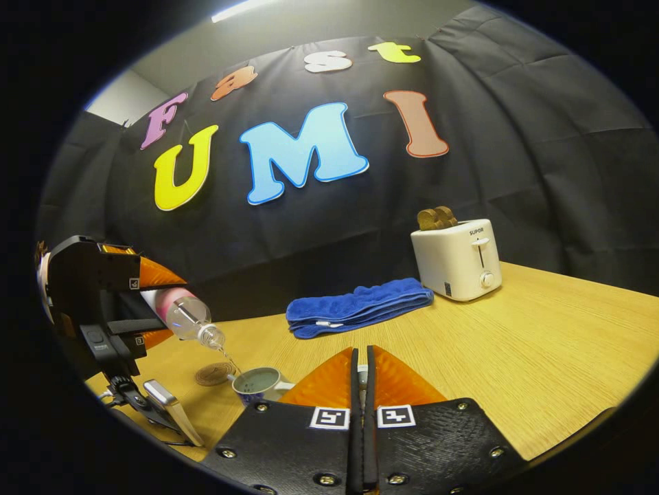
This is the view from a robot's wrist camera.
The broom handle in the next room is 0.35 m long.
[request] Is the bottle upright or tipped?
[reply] The bottle is tipped over toward the cup.
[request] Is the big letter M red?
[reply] No, it's blue.
[request] Compared with the folded blue towel at <359, 315>, is the white toaster at <457, 260> closer to the camera?
[reply] yes
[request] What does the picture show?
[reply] A gripper faces a wooden table with a toaster, a cloth and a cup that another gripper is pouring a bottle into, with colourful letters on a black backdrop.
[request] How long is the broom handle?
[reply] 0.35 m
